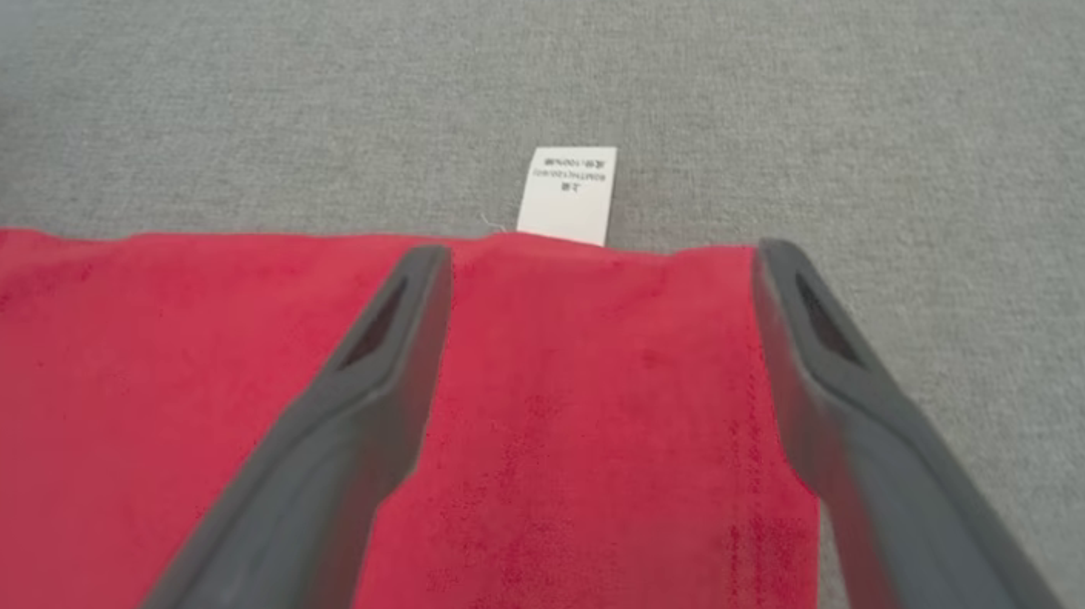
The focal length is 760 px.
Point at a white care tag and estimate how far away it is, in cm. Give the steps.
Pixel: (567, 191)
Edges: (523, 184), (611, 197)
Size in the image = √((611 − 523)² + (197 − 184)²) = 89 px
Actual size ≈ 2.8 cm
Distance = focal length × actual size / size in the image = 760 × 2.8 / 89 = 23.9 cm
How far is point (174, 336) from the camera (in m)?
0.208
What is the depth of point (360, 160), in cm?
24.3
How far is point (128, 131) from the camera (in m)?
0.254
